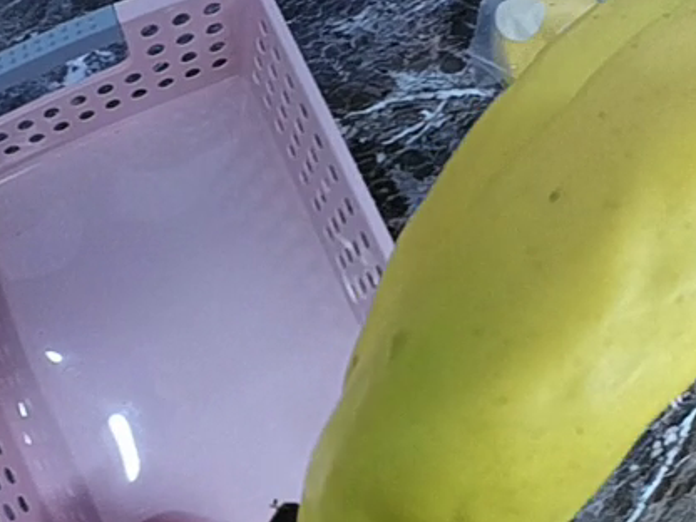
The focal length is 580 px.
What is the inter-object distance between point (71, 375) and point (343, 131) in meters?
0.194

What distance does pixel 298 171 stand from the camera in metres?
0.279

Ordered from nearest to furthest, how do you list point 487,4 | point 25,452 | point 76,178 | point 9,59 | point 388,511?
1. point 388,511
2. point 9,59
3. point 25,452
4. point 76,178
5. point 487,4

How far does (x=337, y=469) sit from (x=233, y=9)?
0.228 metres

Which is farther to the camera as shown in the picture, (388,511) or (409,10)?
(409,10)

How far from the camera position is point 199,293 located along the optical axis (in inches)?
11.04

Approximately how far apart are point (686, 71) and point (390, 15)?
310 millimetres

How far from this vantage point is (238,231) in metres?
0.288

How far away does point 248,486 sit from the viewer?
0.880 ft

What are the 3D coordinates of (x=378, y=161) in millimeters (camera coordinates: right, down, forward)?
(17, -54, 309)

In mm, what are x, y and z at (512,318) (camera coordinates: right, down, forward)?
(15, 5, 51)

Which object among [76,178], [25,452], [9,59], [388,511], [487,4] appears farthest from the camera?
[487,4]

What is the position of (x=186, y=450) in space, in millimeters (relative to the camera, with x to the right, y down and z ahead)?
(-80, 94, 266)

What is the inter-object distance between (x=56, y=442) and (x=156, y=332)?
3.13 inches

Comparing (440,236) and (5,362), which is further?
(5,362)

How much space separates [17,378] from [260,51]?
0.670ft

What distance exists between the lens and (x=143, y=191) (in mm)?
284

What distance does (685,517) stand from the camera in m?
0.301

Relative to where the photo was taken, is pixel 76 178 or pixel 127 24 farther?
pixel 76 178

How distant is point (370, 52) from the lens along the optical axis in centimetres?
32.0

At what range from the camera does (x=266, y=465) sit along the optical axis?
0.891 ft

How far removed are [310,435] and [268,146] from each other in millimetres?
150

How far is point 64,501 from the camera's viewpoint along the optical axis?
0.250m
